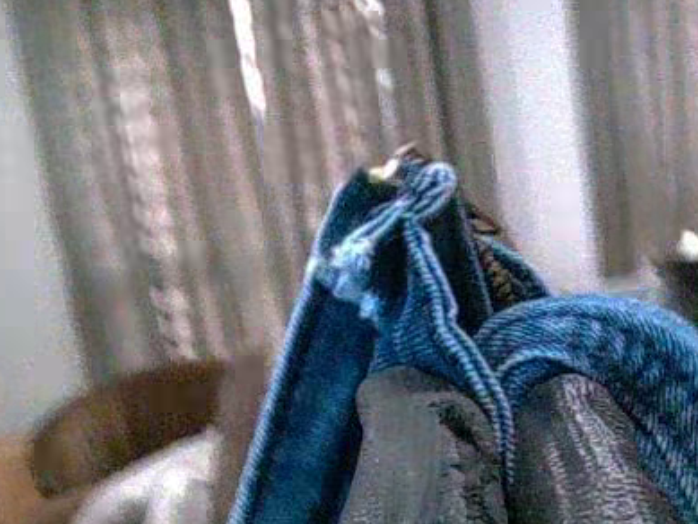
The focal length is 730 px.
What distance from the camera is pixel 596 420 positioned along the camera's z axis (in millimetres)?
75

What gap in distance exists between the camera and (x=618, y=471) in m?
0.065

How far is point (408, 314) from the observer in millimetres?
95

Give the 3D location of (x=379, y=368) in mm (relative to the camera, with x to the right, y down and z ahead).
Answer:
(4, 14, 96)

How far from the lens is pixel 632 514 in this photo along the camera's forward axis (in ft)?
0.197

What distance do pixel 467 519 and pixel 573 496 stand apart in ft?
0.034

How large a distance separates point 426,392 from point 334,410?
0.081 ft

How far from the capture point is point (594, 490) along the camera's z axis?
63 millimetres

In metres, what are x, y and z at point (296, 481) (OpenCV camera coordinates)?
(-0.007, 0.032, 0.106)

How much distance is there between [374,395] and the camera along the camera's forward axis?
3.37 inches

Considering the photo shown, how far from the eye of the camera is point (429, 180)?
11.2 centimetres

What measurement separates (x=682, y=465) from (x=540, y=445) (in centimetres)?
2.4

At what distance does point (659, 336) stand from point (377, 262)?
0.126 feet

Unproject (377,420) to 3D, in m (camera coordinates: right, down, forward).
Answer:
(0.003, 0.017, 0.078)

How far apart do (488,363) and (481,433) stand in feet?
0.065

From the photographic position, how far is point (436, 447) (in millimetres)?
69

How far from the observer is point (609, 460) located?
0.067m
